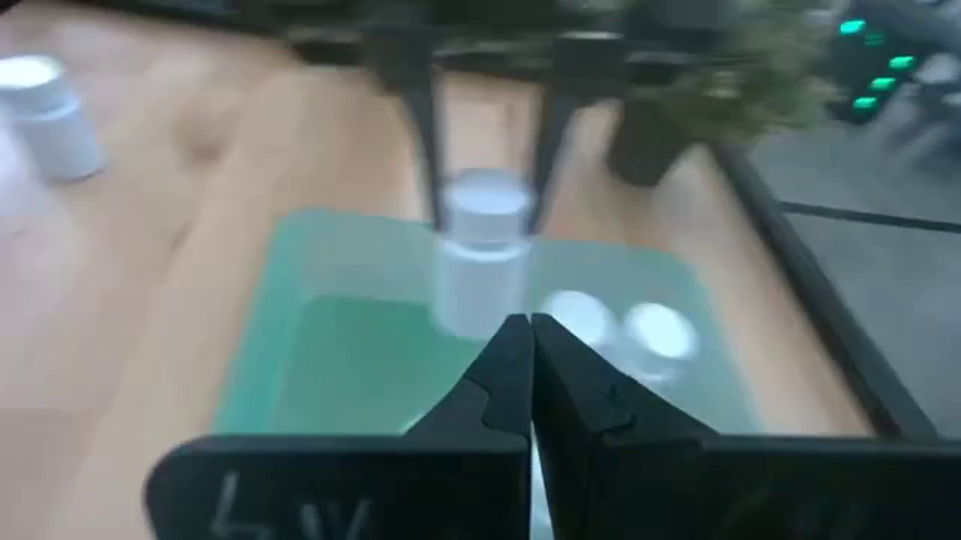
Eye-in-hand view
Input: Would the round cap located at (488, 194) turn out too wide for fingers spreading to 5 cm? True or false?
Output: false
Input: Does the bottle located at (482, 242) span more than 5.9 cm in width? True or false?
Output: false
Input: where is the round cap located at (488, 194) relative to the bottle located at (482, 242) in camera left/right, up/down, forward/back terms? In centimetres, please.
Output: right: 0.2, then up: 1.9, then forward: 0.2
